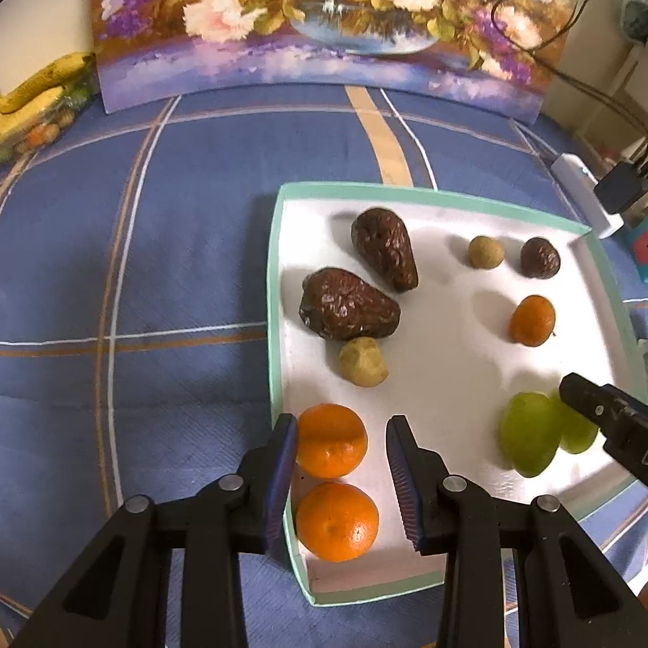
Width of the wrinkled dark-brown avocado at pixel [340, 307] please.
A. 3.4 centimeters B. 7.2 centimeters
A. 3.4 centimeters
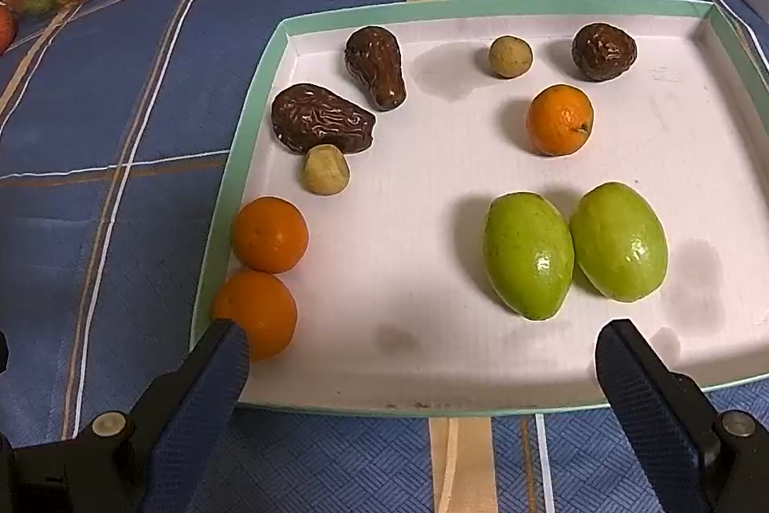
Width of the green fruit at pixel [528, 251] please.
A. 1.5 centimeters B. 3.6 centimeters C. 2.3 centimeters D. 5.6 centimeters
B. 3.6 centimeters
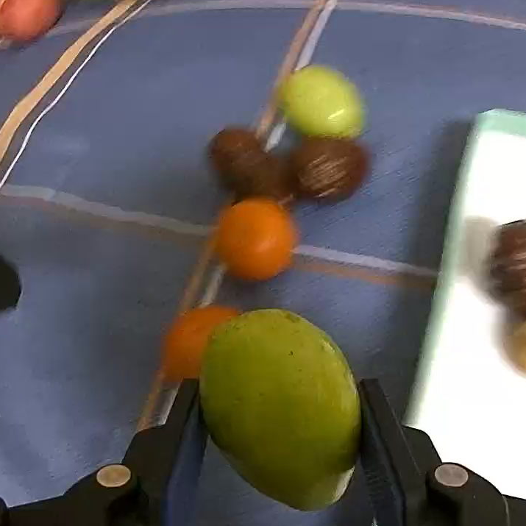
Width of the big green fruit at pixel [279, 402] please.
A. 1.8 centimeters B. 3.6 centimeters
B. 3.6 centimeters
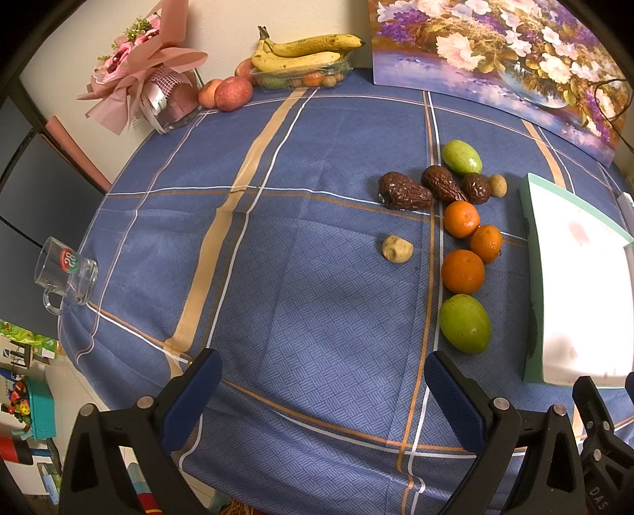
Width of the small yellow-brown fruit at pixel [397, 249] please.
2.6 centimeters.
